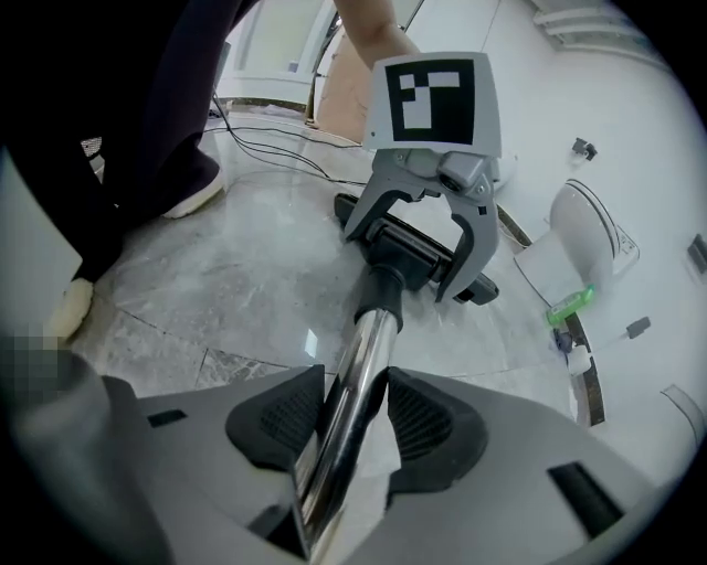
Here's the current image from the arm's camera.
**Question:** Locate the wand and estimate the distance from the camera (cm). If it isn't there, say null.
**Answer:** [360, 386], 9.7 cm

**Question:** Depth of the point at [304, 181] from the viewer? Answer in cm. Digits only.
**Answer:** 29.8

